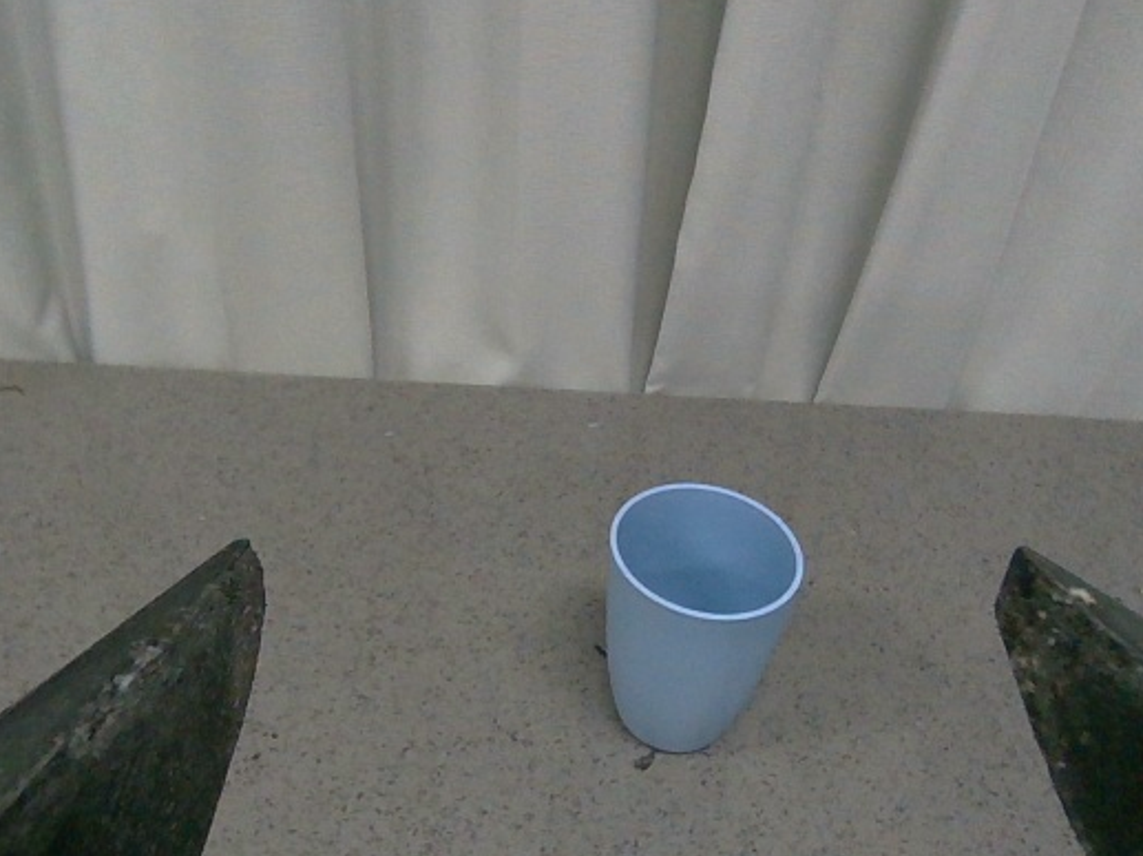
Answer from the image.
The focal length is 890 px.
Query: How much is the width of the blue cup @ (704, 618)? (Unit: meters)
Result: Just about 0.073 m.
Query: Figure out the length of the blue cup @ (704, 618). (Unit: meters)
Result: Somewhere around 0.116 m.
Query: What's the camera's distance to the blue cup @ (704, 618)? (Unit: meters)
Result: Approximately 0.324 m.
